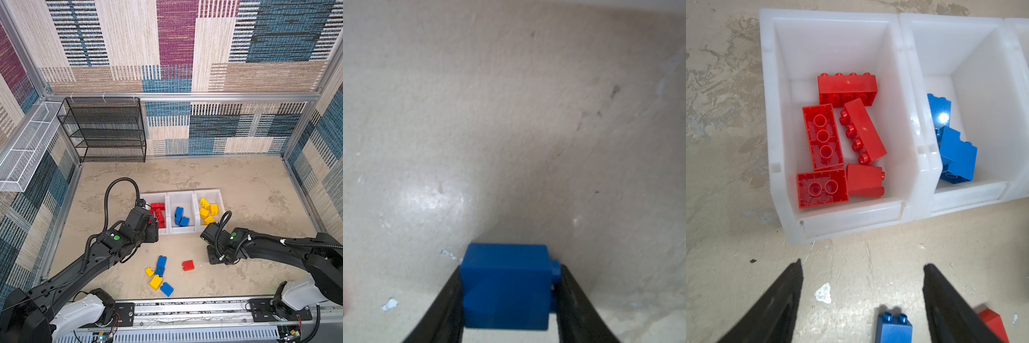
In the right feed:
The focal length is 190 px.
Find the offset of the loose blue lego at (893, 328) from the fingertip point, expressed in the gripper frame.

3.0 centimeters to the right, 12.5 centimeters down, 3.8 centimeters forward

